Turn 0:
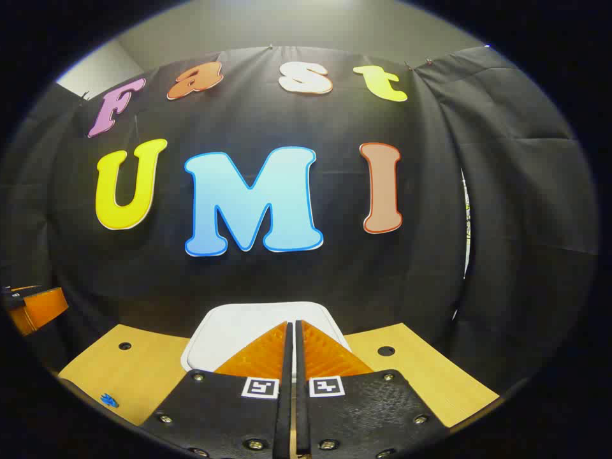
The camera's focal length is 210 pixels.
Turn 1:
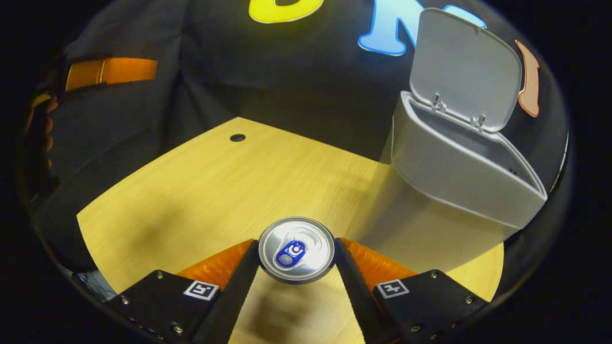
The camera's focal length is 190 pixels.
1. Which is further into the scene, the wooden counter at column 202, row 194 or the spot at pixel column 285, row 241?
wooden counter at column 202, row 194
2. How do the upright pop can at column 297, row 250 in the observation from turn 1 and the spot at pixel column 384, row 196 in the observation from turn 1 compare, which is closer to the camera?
upright pop can at column 297, row 250 in the observation from turn 1
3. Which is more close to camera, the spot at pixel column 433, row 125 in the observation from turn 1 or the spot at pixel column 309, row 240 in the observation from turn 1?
spot at pixel column 309, row 240 in the observation from turn 1
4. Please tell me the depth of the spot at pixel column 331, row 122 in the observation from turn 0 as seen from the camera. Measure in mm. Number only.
528
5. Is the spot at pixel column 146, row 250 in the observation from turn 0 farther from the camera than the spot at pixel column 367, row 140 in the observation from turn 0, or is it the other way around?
spot at pixel column 367, row 140 in the observation from turn 0
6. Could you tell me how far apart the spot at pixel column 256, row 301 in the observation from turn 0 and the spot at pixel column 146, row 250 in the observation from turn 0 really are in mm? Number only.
353
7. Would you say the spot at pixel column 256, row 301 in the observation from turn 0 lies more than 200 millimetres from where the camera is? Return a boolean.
True
